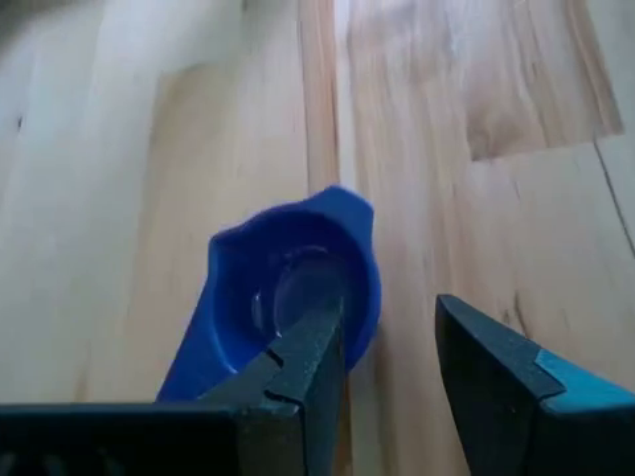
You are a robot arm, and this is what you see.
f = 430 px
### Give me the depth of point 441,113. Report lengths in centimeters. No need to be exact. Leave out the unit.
14

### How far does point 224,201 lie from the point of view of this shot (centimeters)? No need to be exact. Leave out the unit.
17

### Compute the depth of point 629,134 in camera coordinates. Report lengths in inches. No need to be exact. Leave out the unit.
5

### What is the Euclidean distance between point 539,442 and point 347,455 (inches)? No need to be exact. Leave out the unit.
3

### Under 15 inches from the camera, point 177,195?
yes

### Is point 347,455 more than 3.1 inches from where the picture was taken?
yes

